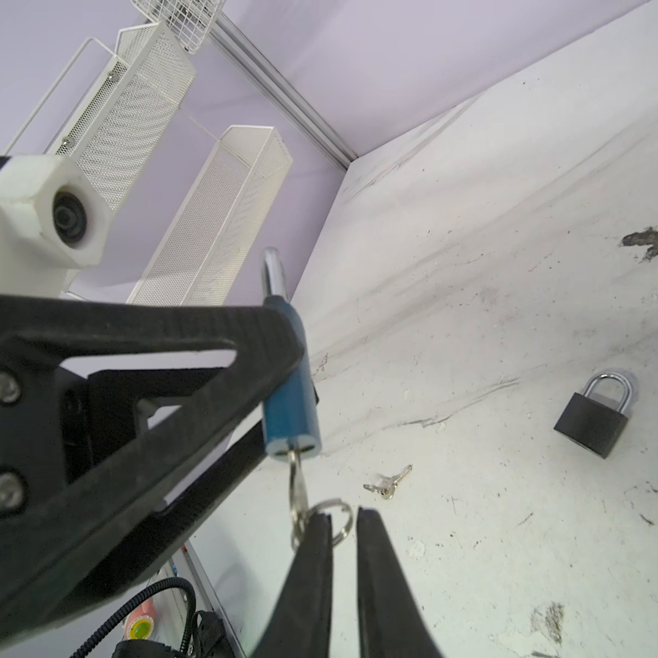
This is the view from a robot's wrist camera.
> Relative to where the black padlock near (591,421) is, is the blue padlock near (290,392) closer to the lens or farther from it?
closer
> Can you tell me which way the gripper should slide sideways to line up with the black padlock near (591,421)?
right
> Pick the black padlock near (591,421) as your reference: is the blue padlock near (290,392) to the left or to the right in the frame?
left
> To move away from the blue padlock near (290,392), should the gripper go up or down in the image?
down
